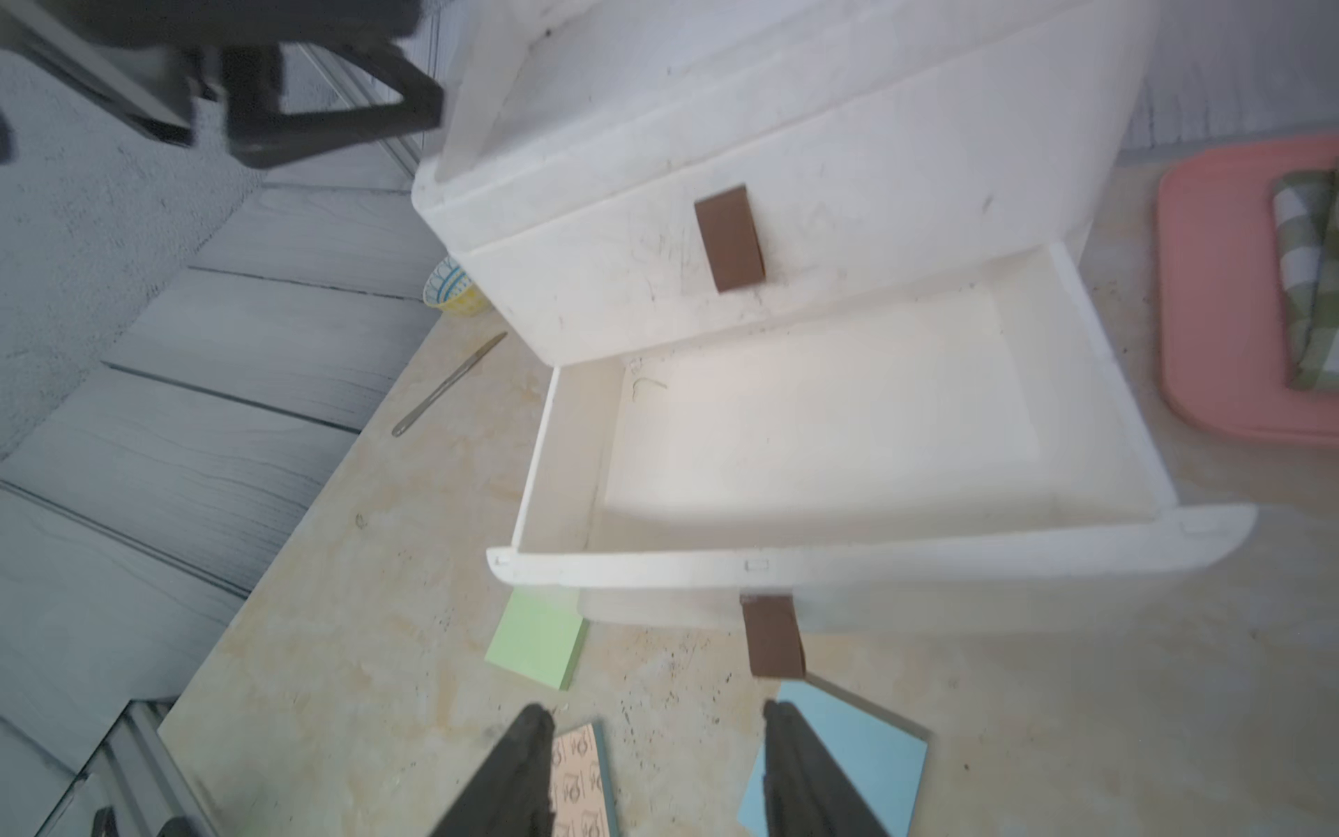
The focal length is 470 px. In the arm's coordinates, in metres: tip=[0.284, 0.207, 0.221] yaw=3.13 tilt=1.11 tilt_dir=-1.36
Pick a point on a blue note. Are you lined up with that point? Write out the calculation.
Blue note: at (862, 754)
Where the gripper would land if it went straight down: (831, 755)
Offset right in the picture: about 0.017 m
Offset up in the picture: about 0.000 m
Picture right, in the arm's axes = (cos(yaw), sin(yaw)) = (cos(3.13), sin(3.13)) = (-1.000, 0.012)
Picture up, in the arm's axes = (-sin(yaw), cos(yaw)) = (-0.012, -1.000)
Move = offset right * picture right + offset up * picture up = 0.017 * (-1.000, 0.012) + 0.000 * (-0.012, -1.000) = (-0.017, 0.000) m
New position = tip + move = (0.284, 0.207) + (-0.017, 0.000) = (0.267, 0.207) m
Length of the move = sqrt((-0.017)^2 + 0.000^2) = 0.017 m
Lined up (within 0.02 m)? 0.017 < 0.02, so yes
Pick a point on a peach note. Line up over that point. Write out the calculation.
Peach note: at (579, 768)
Where the gripper would land if it went straight down: (831, 755)
Offset right in the picture: about -0.153 m
Offset up in the picture: about -0.005 m
Picture right, in the arm's axes = (cos(yaw), sin(yaw)) = (cos(3.13), sin(3.13)) = (-1.000, 0.012)
Picture up, in the arm's axes = (-sin(yaw), cos(yaw)) = (-0.012, -1.000)
Move = offset right * picture right + offset up * picture up = -0.153 * (-1.000, 0.012) + (-0.005) * (-0.012, -1.000) = (0.153, 0.003) m
New position = tip + move = (0.284, 0.207) + (0.153, 0.003) = (0.437, 0.210) m
Length of the move = sqrt(0.153^2 + 0.003^2) = 0.153 m
Already lined up (within 0.02 m)? 0.153 >= 0.02, so no
